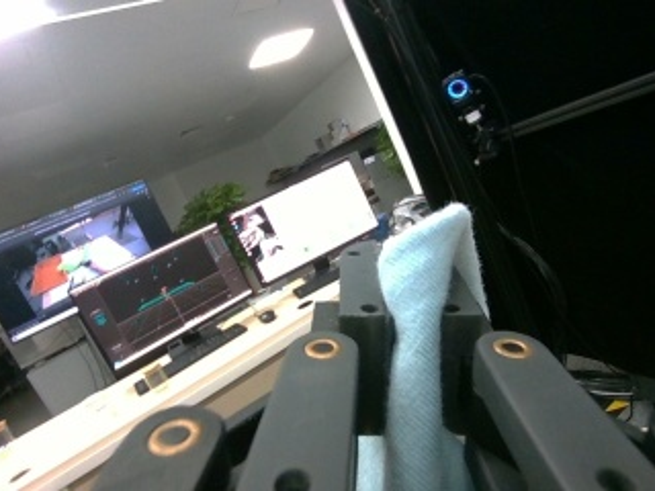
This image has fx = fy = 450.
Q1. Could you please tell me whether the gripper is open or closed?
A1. The gripper is closed on a piece of cloth.

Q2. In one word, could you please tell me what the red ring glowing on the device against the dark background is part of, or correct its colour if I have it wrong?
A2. Blue

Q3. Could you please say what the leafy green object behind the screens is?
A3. It is a plant.

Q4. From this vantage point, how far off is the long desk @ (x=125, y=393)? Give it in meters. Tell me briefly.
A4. Looks like 1.68 metres.

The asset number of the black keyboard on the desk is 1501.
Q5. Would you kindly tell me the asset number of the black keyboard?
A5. The asset number of the black keyboard is 1501.

